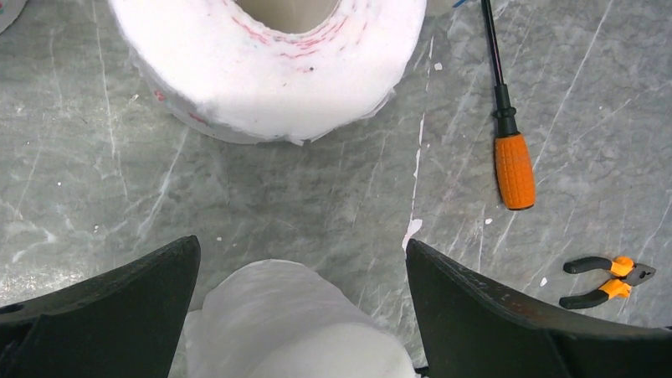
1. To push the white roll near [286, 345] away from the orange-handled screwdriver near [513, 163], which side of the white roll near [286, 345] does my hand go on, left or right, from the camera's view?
right
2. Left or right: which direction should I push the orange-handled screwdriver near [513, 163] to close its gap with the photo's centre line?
left
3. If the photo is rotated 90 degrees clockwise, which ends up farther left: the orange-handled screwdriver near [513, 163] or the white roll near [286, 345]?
the white roll
